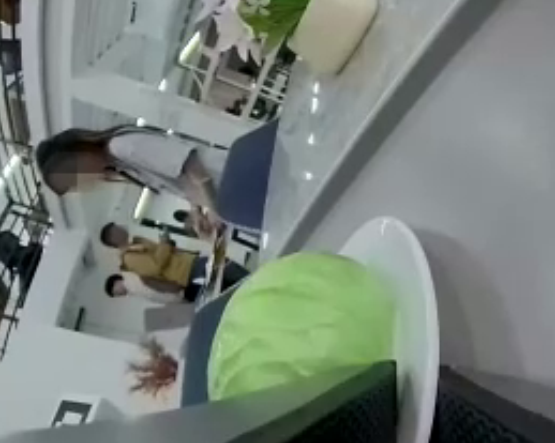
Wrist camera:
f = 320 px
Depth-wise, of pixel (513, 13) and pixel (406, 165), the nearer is pixel (513, 13).
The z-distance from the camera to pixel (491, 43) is 12 centimetres.
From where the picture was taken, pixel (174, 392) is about 122 centimetres away.
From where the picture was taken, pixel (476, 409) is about 6 centimetres away.
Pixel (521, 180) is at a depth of 9 centimetres.
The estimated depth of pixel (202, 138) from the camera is 308 centimetres.
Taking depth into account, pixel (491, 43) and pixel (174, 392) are 141 centimetres apart.
